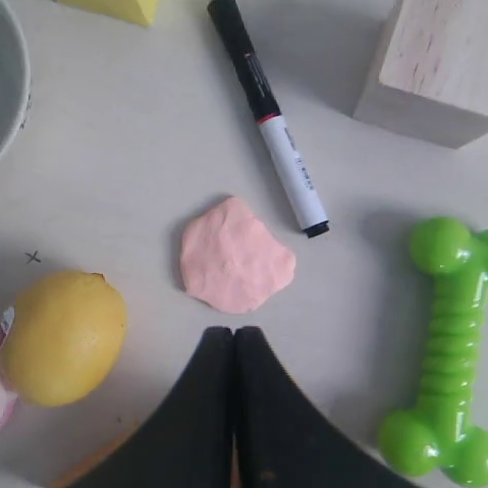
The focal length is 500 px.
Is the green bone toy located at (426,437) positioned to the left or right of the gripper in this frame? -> Right, judging by the image.
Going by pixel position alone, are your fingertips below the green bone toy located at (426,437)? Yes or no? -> No.
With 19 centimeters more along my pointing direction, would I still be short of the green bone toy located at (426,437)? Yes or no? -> no
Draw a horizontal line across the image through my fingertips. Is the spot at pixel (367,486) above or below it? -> The spot at pixel (367,486) appears below the fingertips in the image.
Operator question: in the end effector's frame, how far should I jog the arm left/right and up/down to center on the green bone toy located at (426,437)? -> It's 9.6 centimeters right and 11.1 centimeters down in the gripper's frame.
